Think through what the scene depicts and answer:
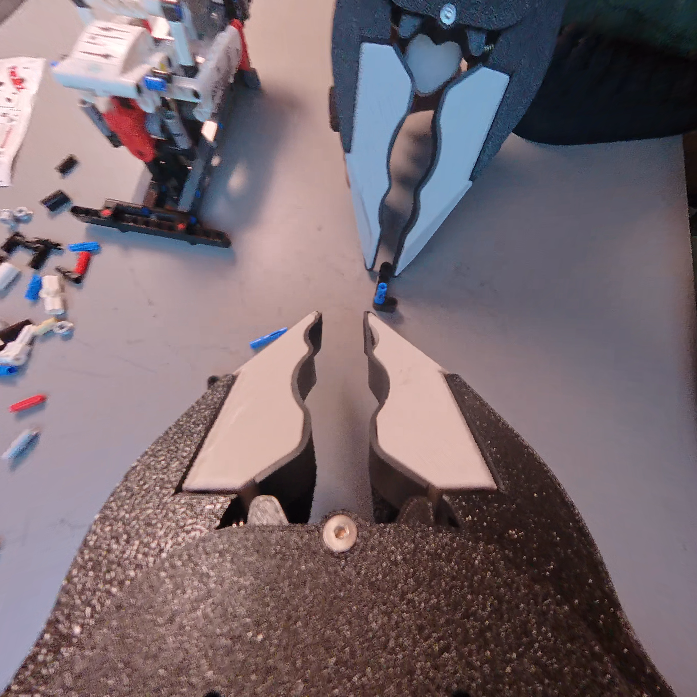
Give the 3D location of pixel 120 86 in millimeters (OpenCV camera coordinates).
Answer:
(-108, -124, 138)

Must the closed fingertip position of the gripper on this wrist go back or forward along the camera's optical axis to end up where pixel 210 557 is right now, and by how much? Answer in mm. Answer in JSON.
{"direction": "back", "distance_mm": 104}

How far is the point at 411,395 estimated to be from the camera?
0.09 metres

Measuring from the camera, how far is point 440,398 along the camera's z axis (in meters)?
0.09

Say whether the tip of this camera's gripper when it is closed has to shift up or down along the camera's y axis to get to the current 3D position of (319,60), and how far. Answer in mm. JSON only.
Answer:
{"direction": "up", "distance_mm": 234}

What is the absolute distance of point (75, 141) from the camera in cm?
21.8

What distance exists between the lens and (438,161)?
146mm

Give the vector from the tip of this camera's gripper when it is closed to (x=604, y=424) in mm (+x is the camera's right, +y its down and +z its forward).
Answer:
(146, 58, 15)

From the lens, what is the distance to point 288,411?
8.2 centimetres

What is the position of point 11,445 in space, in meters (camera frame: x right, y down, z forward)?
(-0.173, 0.050, 0.150)

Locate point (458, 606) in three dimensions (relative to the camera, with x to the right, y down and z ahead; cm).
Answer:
(1.6, 3.9, 4.4)

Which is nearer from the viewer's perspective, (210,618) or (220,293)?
(210,618)

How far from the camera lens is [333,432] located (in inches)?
6.41

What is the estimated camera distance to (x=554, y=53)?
23.4 cm

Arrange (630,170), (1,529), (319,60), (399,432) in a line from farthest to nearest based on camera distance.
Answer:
(319,60) > (630,170) > (1,529) > (399,432)

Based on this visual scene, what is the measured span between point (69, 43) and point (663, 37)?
47.3 cm

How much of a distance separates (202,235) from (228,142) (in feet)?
0.31

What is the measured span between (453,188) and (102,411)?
22.5 centimetres

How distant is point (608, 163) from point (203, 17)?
307 millimetres

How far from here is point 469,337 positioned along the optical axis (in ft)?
0.60

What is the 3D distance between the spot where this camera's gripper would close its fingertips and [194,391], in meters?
0.10

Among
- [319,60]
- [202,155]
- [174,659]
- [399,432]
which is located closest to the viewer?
[174,659]

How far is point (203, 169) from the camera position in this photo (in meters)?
0.20

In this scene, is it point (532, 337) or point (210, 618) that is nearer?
point (210, 618)

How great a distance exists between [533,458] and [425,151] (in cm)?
23.7

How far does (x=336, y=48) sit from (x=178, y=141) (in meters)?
0.10

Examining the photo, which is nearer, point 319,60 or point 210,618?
point 210,618
